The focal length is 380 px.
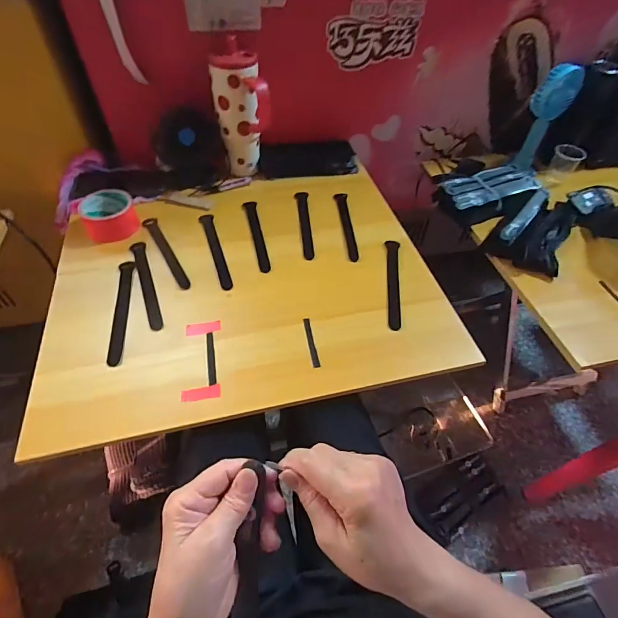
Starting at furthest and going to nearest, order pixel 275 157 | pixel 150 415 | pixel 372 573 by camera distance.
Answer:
1. pixel 275 157
2. pixel 150 415
3. pixel 372 573

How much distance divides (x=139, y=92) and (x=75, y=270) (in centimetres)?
37.1

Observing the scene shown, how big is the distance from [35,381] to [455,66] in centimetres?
94.3

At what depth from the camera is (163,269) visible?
2.042ft

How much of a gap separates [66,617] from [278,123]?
1.216m

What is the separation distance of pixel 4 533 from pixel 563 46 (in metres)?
1.582

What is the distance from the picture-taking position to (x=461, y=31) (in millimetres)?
764

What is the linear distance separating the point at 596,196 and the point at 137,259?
91.1 centimetres

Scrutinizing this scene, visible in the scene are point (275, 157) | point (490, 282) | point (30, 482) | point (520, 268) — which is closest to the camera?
point (520, 268)

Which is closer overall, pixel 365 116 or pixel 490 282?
pixel 365 116

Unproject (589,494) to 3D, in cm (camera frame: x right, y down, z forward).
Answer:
(71.2, 47.0, 96.4)

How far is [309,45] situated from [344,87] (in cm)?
12.5

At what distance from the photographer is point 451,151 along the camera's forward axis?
37.46 inches

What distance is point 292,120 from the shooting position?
1019 millimetres

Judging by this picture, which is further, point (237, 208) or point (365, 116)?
point (365, 116)

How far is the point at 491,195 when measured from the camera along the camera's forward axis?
77.8 centimetres

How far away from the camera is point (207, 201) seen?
2.464 feet

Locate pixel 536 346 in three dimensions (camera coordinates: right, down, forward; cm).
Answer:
(72.6, 12.0, 121.6)

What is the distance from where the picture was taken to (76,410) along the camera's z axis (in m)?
0.468

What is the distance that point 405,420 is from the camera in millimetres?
1053

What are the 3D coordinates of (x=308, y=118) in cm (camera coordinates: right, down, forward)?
(-0.3, -50.6, 100.8)

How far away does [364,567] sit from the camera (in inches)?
10.20
